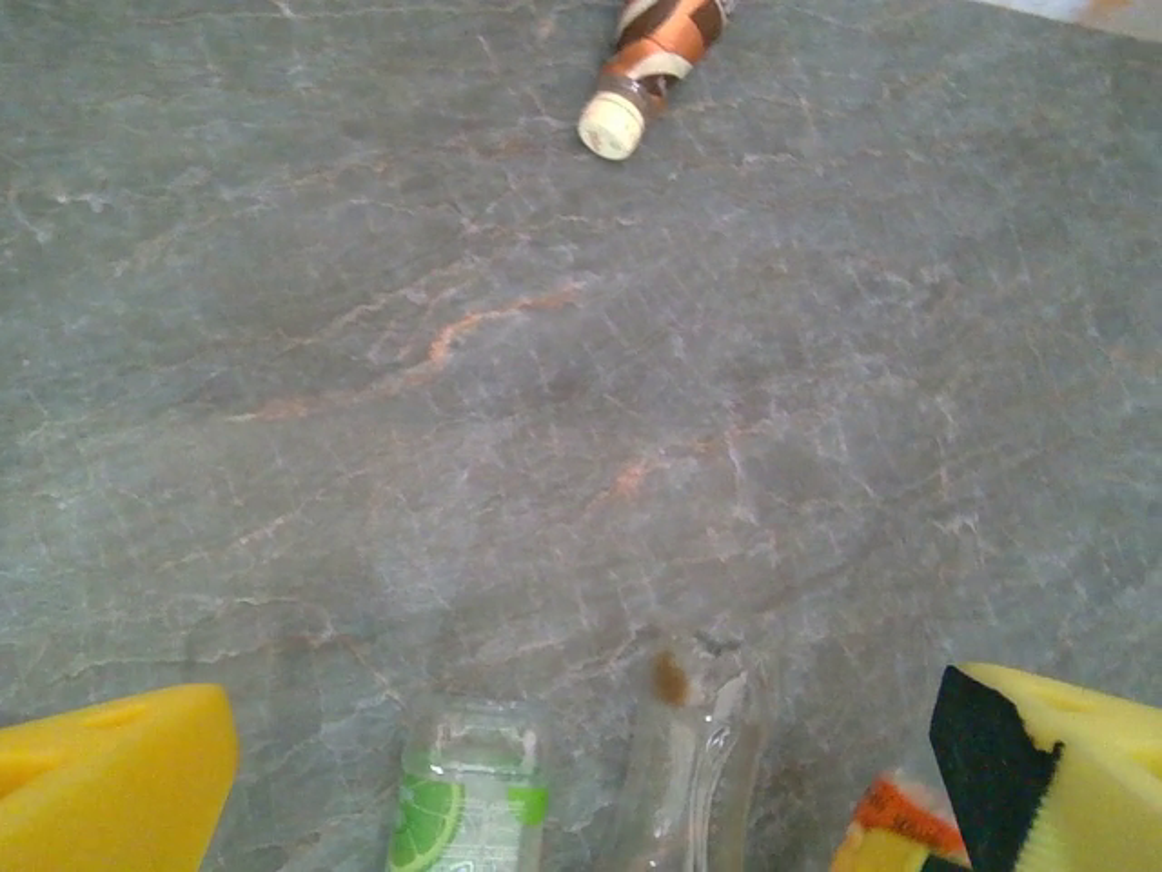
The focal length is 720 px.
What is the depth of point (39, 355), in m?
0.30
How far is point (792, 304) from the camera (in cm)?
40.8
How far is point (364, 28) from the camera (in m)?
0.37
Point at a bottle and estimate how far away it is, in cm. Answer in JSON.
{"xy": [474, 794], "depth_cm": 25.5}
